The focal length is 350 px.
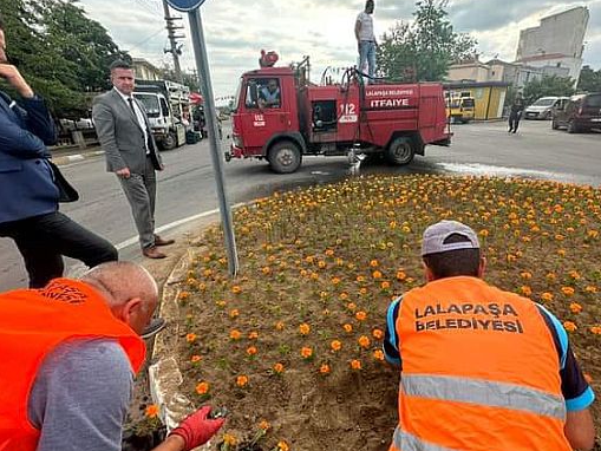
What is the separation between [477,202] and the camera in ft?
15.5

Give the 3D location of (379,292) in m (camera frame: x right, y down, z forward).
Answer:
(0.67, 0.56, 2.90)

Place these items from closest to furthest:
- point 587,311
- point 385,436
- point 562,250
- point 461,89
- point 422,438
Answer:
point 422,438
point 385,436
point 587,311
point 562,250
point 461,89

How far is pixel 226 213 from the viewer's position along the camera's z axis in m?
3.22

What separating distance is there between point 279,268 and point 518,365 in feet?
8.46

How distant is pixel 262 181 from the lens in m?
8.52

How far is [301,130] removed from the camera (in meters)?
9.40

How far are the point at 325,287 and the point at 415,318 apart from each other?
1.82m

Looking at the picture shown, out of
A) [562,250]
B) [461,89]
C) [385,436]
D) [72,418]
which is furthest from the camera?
[461,89]

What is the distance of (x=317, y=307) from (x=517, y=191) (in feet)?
13.7

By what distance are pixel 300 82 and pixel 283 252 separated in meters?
6.76

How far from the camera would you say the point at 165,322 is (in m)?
2.86

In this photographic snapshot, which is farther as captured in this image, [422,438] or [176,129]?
[176,129]

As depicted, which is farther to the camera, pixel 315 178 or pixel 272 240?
pixel 315 178

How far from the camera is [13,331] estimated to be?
2.77 ft

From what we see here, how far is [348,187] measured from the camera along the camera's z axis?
6169 millimetres

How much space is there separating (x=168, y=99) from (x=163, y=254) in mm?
15259

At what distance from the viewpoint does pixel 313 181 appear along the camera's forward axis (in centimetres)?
824

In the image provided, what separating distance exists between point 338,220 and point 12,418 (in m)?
3.93

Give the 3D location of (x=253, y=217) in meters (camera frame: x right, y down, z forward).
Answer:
(-0.65, -0.11, 5.03)

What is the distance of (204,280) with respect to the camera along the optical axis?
3.41m

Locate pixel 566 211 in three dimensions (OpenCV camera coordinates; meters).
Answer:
(3.35, -0.17, 4.18)

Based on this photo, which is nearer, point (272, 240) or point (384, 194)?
point (272, 240)
